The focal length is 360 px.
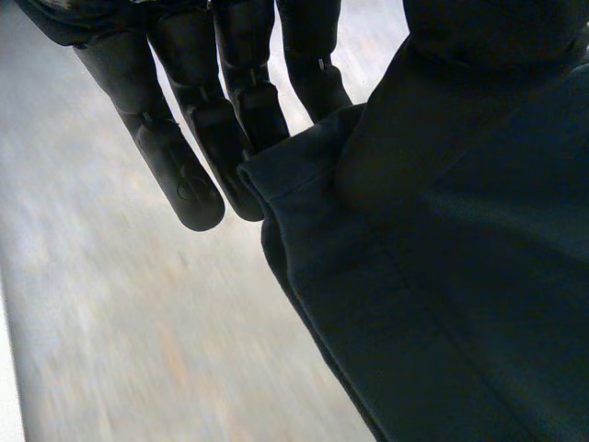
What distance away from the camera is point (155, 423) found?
0.52 metres
